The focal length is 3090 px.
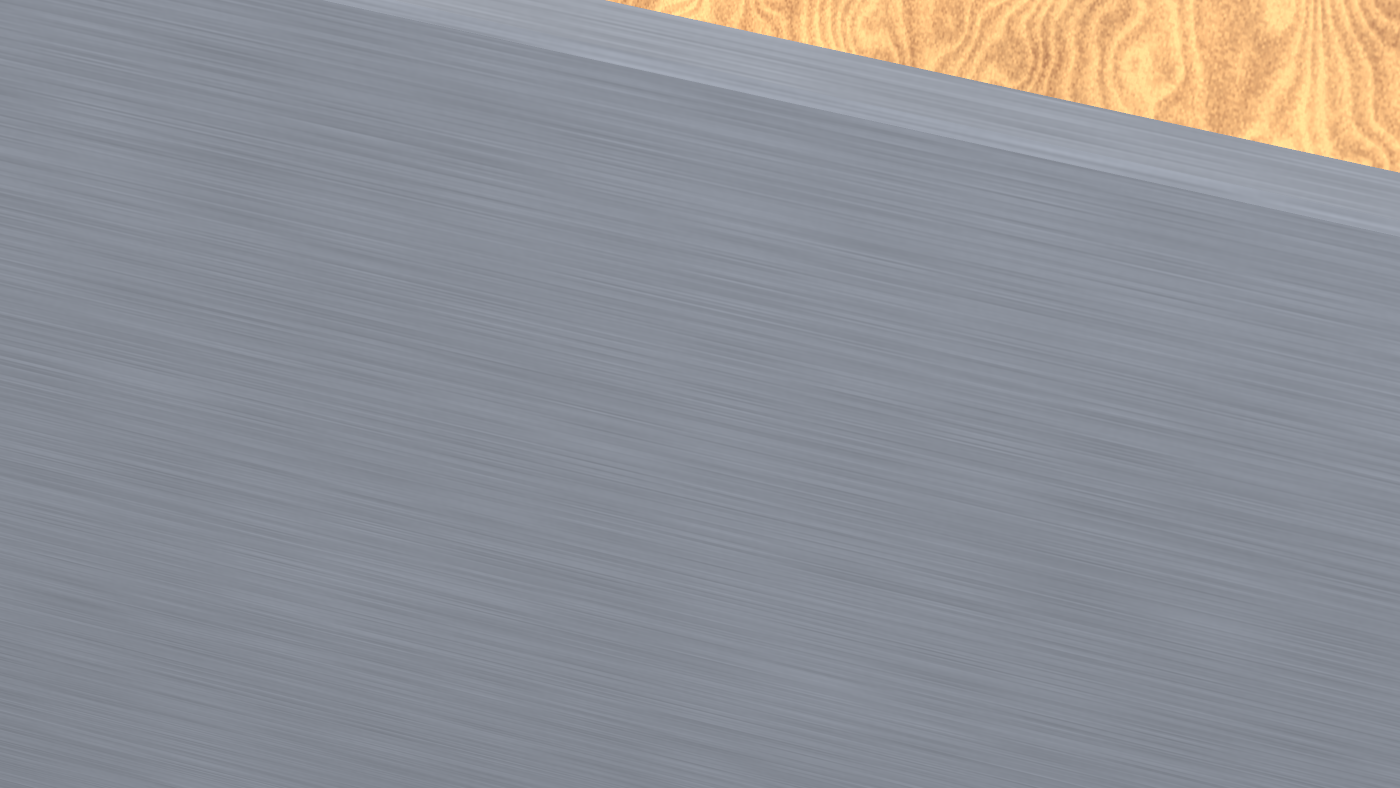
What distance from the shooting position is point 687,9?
89.9cm

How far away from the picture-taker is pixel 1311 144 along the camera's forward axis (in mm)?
710

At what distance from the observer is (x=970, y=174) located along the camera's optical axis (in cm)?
28.7

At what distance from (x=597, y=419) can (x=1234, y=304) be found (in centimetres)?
7.3

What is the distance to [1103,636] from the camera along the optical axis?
0.34m

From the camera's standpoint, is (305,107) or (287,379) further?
(287,379)

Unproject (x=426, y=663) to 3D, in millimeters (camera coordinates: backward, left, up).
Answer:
(-373, 33, -33)

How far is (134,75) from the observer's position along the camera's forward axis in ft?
1.00

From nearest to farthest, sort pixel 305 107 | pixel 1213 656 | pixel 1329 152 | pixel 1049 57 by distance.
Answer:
pixel 305 107
pixel 1213 656
pixel 1329 152
pixel 1049 57

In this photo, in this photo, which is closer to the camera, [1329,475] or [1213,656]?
[1329,475]

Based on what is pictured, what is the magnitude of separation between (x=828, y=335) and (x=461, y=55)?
0.155 feet

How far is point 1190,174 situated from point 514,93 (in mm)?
64

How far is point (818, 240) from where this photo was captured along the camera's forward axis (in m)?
0.30

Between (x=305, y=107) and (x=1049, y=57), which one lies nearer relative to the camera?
(x=305, y=107)

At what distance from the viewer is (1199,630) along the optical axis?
1.082 ft

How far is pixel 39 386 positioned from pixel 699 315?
8.4 centimetres

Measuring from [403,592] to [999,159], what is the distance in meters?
0.11

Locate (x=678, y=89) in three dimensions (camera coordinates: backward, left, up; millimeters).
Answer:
(-288, 2, 28)

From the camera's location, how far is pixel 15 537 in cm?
37.5

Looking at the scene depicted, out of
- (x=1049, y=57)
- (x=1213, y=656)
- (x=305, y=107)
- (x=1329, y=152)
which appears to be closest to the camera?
(x=305, y=107)

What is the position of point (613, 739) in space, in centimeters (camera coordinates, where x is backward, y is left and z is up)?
(-37.5, 1.0, -4.2)

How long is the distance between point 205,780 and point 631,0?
541 millimetres

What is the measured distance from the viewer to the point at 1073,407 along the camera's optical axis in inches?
12.12
